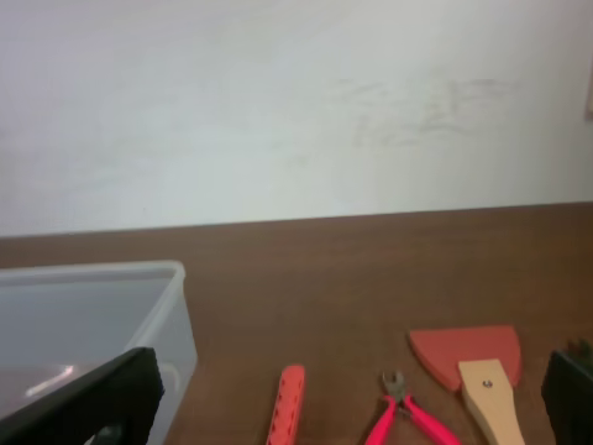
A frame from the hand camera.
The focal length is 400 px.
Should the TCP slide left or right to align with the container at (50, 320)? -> left
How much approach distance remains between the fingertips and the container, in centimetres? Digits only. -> 21.9
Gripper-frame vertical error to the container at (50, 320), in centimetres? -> 16.3 down
